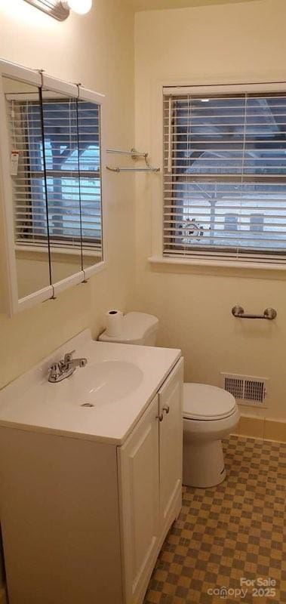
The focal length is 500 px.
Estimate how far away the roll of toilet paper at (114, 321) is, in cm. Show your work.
Endpoints: (114, 309), (113, 337)
True size ≈ 13.5 cm
Size in the image = √((114 - 113)² + (337 - 309)²) = 28 px
Depth = focal length × true size / size in the image = 500 × 13.5 / 28 = 241.1 cm
